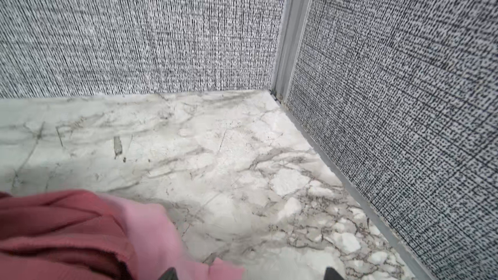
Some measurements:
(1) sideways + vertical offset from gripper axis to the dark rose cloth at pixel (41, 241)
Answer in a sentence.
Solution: Move the gripper 10.1 centimetres left and 1.5 centimetres up.
